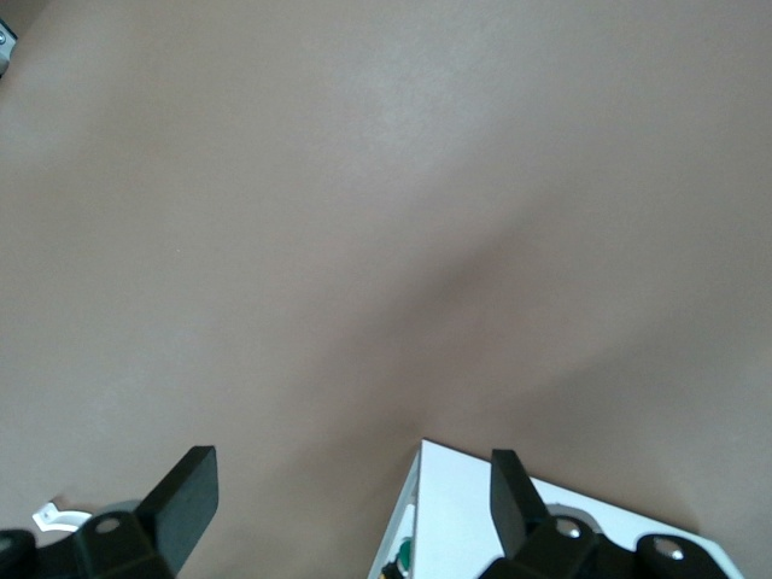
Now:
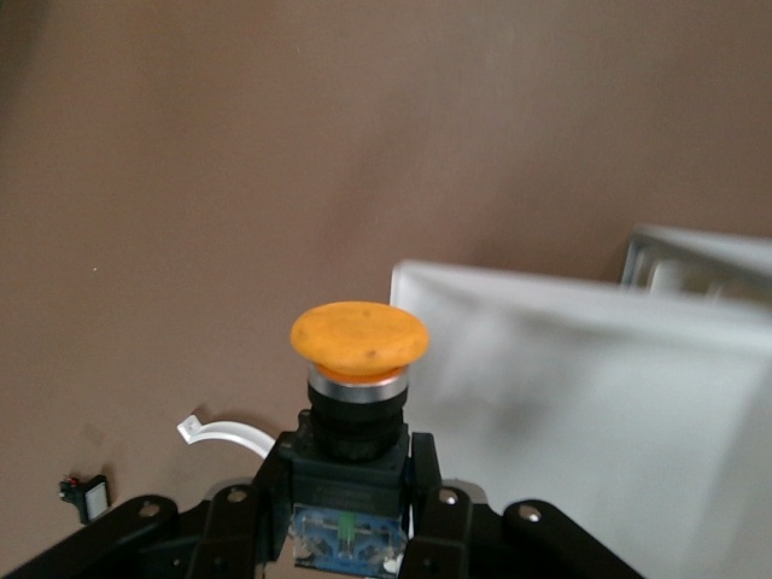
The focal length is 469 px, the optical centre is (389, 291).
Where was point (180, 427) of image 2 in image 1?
[36, 517]
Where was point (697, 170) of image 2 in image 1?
[473, 410]
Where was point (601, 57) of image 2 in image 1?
[415, 320]
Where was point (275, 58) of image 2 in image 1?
[159, 253]
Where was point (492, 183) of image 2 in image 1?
[325, 386]
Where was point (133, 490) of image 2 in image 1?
out of view
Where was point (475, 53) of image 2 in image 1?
[323, 293]
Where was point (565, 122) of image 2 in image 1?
[384, 357]
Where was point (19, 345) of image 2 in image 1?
out of view
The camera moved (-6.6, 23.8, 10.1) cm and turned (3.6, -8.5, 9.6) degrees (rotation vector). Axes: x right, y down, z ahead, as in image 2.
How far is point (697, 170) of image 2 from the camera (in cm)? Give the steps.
Same point in image 1: (473, 410)
Lens distortion: small
Corrected for the turn = (473, 410) rotated by (-3.6, 8.5, -9.6) degrees = (572, 425)
Shift in y = 425 - 170 = 255 px
Pixels from centre = 425 - 291 = 134 px
Depth = (focal length * move down - pixels from centre * move ahead) / shift = (469 * 23.8 - 134 * 10.1) / 255 = (11162.2 - 1353.4) / 255 = 9808.8 / 255 = 38.5 cm
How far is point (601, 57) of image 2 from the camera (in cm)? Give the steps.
Same point in image 1: (415, 320)
Lens distortion: small
Corrected for the turn = (415, 320) rotated by (-3.6, 8.5, -9.6) degrees = (493, 340)
Shift in y = 340 - 57 = 283 px
Pixels from centre = 340 - 291 = 49 px
Depth = (focal length * move down - pixels from centre * move ahead) / shift = (469 * 23.8 - 49 * 10.1) / 283 = (11162.2 - 494.9) / 283 = 10667.3 / 283 = 37.7 cm
